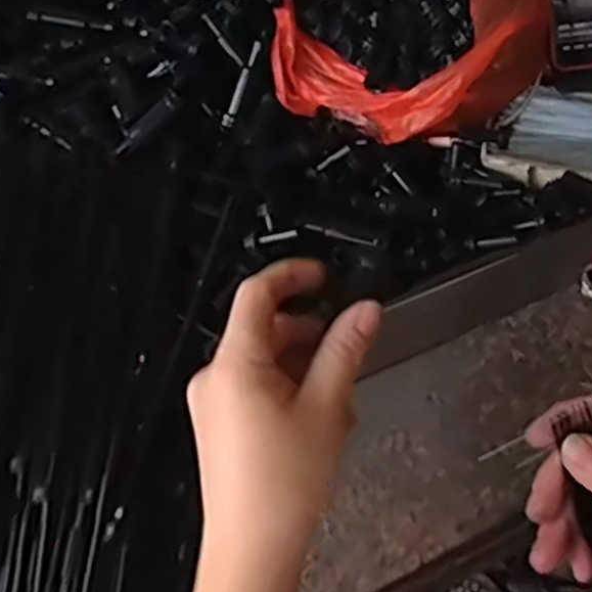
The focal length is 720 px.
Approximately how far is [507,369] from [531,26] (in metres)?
0.243

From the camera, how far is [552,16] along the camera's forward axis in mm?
490

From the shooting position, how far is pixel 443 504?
45.1cm

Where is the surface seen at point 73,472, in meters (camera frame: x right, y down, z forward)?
(-0.113, 0.088, 0.460)

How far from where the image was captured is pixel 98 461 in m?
0.460

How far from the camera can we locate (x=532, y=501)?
0.356m

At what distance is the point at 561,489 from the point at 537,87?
323 mm

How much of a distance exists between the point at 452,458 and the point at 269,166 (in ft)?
0.750

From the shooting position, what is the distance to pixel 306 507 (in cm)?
31.9

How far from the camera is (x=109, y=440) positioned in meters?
0.465

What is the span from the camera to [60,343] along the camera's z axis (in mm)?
486

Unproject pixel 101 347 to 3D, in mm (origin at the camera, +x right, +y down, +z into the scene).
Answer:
(-109, 24, 485)

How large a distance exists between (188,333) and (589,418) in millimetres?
256

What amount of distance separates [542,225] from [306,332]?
0.712ft

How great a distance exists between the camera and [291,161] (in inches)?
20.45

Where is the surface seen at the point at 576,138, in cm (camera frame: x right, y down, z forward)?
(21.6, -11.8, 51.9)

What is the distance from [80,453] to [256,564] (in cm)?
18.2

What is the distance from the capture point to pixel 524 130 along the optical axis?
0.536 metres
